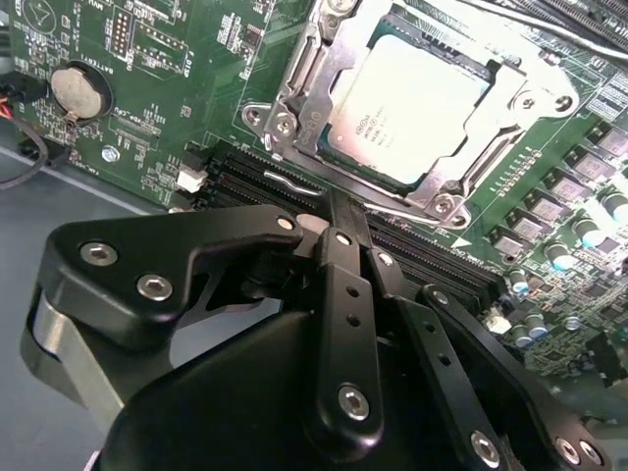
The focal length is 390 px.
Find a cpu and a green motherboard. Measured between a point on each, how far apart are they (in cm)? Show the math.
Cpu: pixel (408, 109), depth ≈ 13.4 cm
Green motherboard: pixel (177, 58), depth ≈ 14.4 cm
Gap across the image ≈ 8.7 cm
Depth gap = 14.4 - 13.4 = 1.0 cm
Distance = √(gap across the image² + depth gap²) = √(8.7² + 1.0²) = 8.8 cm
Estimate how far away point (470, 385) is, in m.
0.083
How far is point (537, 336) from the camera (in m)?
0.189
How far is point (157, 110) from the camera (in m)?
0.158
